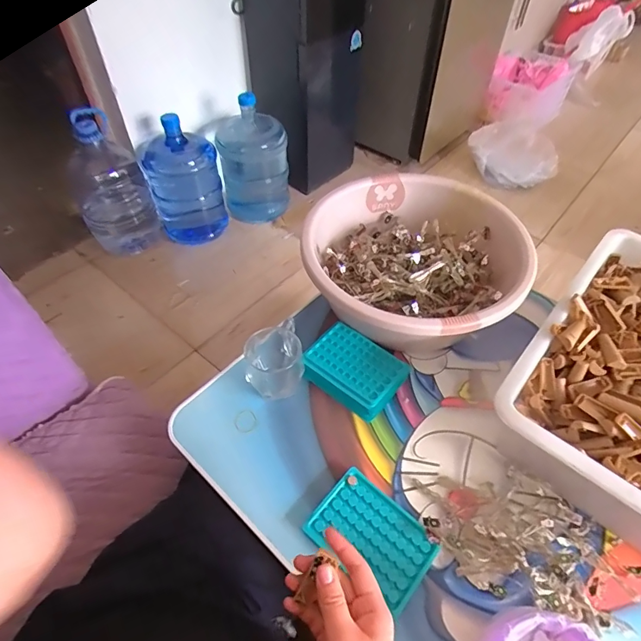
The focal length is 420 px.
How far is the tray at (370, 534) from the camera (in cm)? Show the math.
Opposite edges: (326, 495), (421, 582)
True size ≈ 14.7 cm
Apparent size = √((421 − 326)² + (582 − 495)²) = 129 px
Distance = focal length × true size / apparent size = 420 × 14.7 / 129 = 47.9 cm
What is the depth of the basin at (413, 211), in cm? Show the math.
Opposite edges: (300, 257), (538, 257)
True size ≈ 36.9 cm
Apparent size = 538 − 300 = 238 px
Distance = focal length × true size / apparent size = 420 × 36.9 / 238 = 65.1 cm
